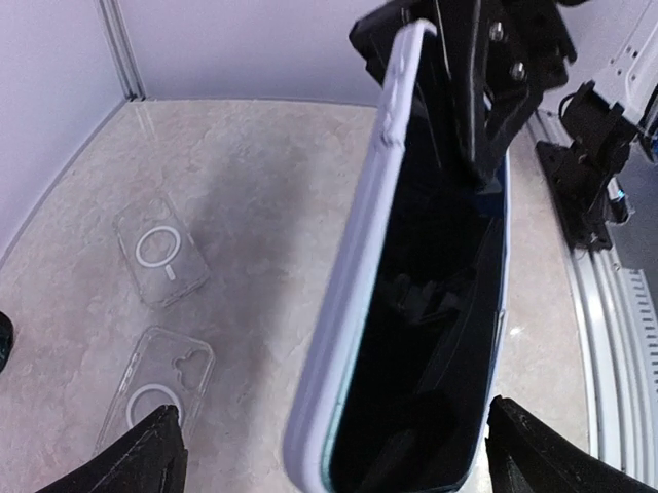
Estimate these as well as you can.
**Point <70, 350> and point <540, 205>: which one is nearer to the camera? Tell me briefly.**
Between point <70, 350> and point <540, 205>, the one more in the foreground is point <70, 350>.

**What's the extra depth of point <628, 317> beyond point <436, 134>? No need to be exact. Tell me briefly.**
Relative to point <436, 134>, point <628, 317> is further back by 20 centimetres.

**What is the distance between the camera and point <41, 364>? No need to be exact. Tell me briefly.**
Along the camera's viewing axis, point <41, 364> is 28 centimetres out.

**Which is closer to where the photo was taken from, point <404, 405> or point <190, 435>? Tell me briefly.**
Looking at point <404, 405> and point <190, 435>, the camera sits closer to point <404, 405>.

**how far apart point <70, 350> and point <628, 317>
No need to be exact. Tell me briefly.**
Taking depth into account, point <70, 350> and point <628, 317> are 60 centimetres apart.

